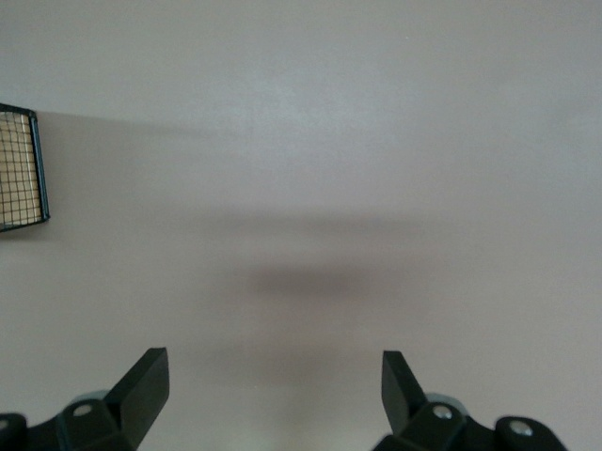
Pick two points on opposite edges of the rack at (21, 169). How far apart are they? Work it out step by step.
Actual size ~ 16.1 cm
Opposite edges: (24, 109), (24, 226)
Size in the image = 226 - 109 = 117 px
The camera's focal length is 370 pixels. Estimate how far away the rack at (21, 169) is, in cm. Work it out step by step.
Distance from the camera = focal length * actual size / size in the image = 370 * 16.1 / 117 = 50.9 cm
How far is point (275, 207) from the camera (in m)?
0.529
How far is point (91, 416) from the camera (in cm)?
10.8
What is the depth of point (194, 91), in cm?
49.9
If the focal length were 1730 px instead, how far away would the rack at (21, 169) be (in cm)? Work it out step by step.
Distance from the camera = focal length * actual size / size in the image = 1730 * 16.1 / 117 = 238.1 cm
